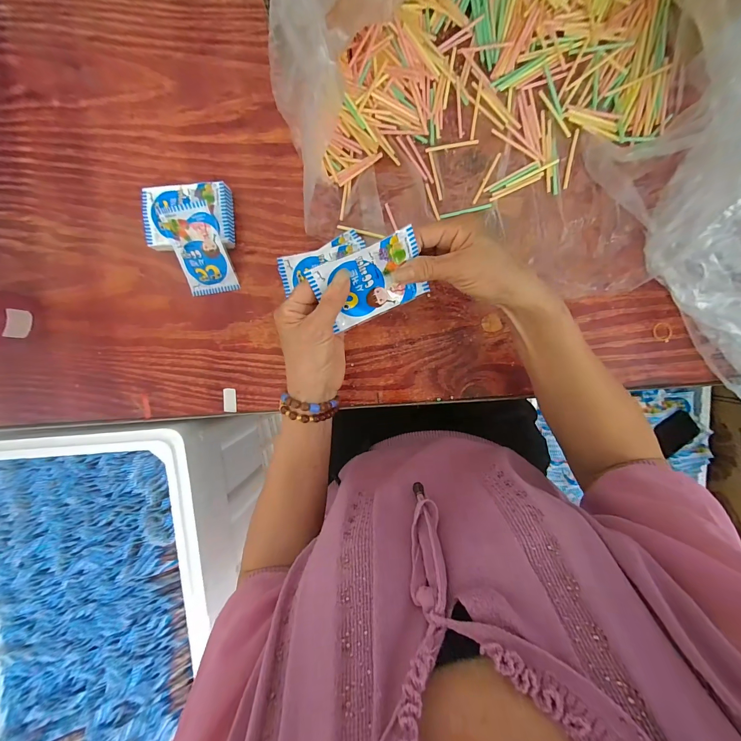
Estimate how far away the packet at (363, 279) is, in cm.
29.8
